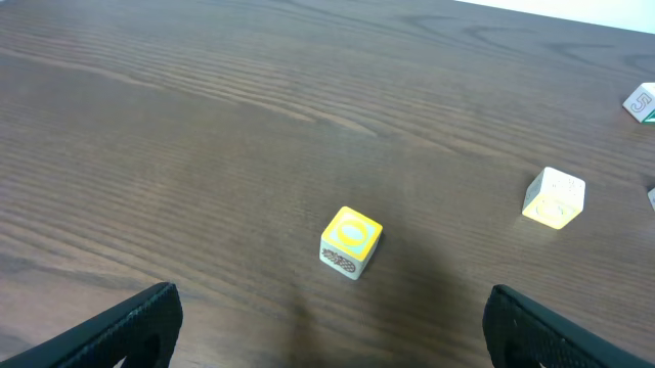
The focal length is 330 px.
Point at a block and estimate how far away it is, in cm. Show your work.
Position in the image: (351, 234)
Edges: (333, 267), (363, 216)
Size in pixels = sqrt((363 - 333)^2 + (267 - 216)^2) = 59 px
True size: about 4.0 cm
Distance from the camera = focal length * true size / size in pixels = 330 * 4.0 / 59 = 22.4 cm
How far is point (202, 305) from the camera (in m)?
0.20
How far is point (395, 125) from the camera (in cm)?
32.1
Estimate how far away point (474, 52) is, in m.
0.42
